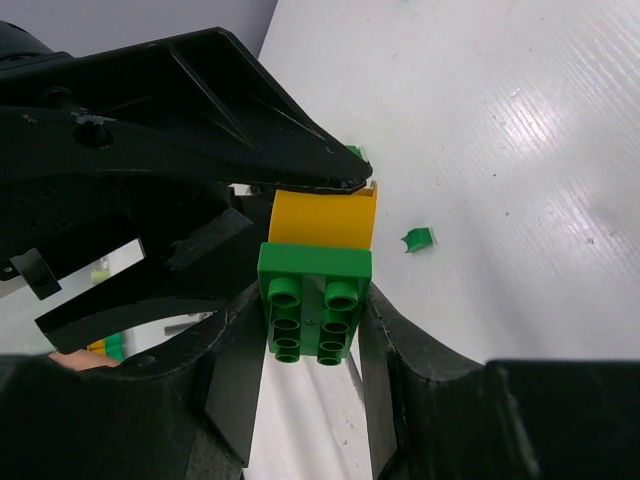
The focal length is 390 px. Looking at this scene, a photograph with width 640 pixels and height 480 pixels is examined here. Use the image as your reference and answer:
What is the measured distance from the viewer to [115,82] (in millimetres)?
123

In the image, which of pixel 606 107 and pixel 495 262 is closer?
pixel 606 107

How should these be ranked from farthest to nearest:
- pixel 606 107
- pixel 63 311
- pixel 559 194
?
pixel 559 194
pixel 606 107
pixel 63 311

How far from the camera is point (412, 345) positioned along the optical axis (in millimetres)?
84

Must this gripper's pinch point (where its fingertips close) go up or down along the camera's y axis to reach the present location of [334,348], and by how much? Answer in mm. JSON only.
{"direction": "down", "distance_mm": 21}

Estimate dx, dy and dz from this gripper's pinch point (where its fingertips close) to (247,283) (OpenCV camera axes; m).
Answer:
(-0.031, 0.002, 0.026)

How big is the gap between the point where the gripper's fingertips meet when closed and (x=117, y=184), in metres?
0.086

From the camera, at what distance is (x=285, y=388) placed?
691mm

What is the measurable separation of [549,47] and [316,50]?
325 mm

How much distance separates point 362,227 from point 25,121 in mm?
93

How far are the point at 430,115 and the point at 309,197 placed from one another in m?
0.284

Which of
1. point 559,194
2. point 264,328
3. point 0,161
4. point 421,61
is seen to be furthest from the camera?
point 421,61

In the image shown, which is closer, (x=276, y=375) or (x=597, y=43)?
(x=597, y=43)

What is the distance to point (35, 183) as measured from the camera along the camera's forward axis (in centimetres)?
12.9

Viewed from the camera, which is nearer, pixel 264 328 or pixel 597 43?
pixel 264 328

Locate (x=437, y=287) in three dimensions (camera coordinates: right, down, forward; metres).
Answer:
(0.105, 0.047, 0.375)

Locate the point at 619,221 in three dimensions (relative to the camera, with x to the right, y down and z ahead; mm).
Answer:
(183, -10, 244)

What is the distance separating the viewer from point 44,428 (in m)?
0.036

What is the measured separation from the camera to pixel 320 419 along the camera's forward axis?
1.950 ft

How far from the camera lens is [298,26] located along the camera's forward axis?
1.838 feet

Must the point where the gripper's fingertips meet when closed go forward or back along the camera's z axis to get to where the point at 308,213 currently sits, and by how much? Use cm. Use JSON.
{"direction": "back", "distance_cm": 2.6}

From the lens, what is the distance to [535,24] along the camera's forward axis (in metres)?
0.279

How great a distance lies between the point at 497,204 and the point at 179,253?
247 millimetres

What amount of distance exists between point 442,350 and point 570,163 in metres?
0.245

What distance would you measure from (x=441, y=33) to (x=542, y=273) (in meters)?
0.226

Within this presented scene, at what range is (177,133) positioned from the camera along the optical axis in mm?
123

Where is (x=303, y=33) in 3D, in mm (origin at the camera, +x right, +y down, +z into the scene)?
(-34, -287, 548)
